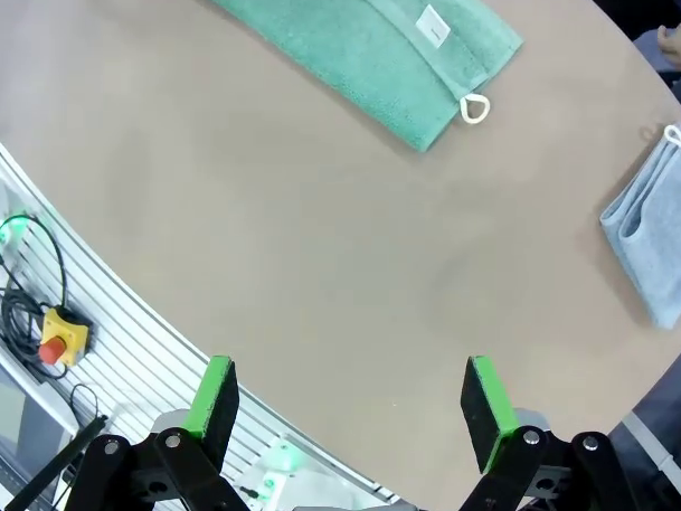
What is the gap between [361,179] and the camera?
1.271 feet

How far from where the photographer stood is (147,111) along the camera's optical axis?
391mm

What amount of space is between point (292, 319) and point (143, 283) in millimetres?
179

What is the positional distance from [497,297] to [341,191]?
19.2 cm

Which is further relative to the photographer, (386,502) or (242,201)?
(386,502)

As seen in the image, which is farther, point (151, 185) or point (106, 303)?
point (106, 303)

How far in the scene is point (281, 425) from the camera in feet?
1.984

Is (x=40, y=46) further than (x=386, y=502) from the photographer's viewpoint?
No

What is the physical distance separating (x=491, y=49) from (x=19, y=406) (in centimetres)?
98.7

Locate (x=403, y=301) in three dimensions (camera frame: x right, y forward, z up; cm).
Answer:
(6.3, 40.6, -4.6)

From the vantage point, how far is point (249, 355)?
433 mm

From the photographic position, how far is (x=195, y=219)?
409 millimetres

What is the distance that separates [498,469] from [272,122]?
0.368 m

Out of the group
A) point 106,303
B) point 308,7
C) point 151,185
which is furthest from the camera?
point 106,303

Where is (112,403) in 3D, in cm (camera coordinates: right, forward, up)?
(-42.5, 63.8, -27.3)

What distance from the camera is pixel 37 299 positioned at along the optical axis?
61.1 centimetres

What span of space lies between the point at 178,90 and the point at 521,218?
380 millimetres

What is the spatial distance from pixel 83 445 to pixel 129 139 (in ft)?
1.608

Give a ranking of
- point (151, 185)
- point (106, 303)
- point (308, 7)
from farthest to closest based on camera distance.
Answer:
point (106, 303) → point (151, 185) → point (308, 7)

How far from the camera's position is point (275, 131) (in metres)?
0.385

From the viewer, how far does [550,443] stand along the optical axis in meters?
0.091

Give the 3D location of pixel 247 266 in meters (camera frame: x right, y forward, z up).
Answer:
(-0.096, 0.414, -0.011)

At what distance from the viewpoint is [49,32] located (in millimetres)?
379
